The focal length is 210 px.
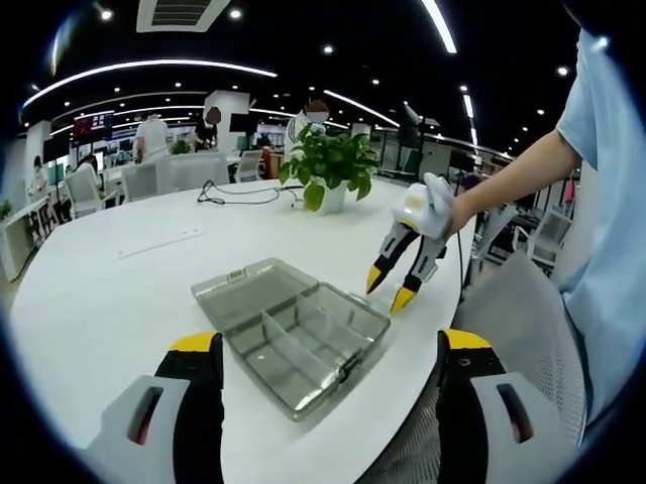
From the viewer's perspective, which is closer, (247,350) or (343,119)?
(247,350)

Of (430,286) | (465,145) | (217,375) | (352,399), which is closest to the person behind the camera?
(217,375)

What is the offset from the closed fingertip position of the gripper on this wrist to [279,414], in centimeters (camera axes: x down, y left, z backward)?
(11.3, 5.2, -3.7)

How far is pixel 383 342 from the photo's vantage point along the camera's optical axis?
26.1 cm

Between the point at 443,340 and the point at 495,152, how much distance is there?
248.15 inches

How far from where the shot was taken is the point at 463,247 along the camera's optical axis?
24.47 inches

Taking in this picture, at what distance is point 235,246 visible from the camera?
45.3 cm

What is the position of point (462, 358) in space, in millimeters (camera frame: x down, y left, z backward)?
(54, -61, -71)

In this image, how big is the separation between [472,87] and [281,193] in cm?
431.2

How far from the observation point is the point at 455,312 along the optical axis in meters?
0.326

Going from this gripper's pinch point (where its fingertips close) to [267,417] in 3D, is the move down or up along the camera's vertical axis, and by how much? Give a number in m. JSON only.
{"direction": "down", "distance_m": 0.114}

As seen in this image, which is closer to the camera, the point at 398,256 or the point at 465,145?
the point at 398,256

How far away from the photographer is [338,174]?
675mm

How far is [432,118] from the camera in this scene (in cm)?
429.0

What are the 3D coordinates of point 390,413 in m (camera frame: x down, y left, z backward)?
(0.183, -0.065, -0.161)

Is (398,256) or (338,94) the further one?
(338,94)

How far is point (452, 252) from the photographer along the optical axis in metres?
0.571

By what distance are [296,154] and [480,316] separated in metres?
0.709

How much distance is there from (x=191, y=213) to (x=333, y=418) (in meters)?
0.714

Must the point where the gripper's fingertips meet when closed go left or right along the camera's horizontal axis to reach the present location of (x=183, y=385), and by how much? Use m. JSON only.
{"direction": "left", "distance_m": 0.058}

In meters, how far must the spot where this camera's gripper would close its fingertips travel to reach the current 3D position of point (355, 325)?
0.171

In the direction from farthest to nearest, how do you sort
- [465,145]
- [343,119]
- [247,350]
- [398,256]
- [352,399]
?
1. [343,119]
2. [465,145]
3. [398,256]
4. [247,350]
5. [352,399]

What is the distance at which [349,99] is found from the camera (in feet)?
14.672

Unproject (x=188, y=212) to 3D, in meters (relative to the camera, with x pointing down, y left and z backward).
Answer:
(-0.099, 0.490, -0.624)

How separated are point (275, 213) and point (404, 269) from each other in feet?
1.479

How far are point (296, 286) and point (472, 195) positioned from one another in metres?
0.307

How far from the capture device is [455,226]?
27.7 cm
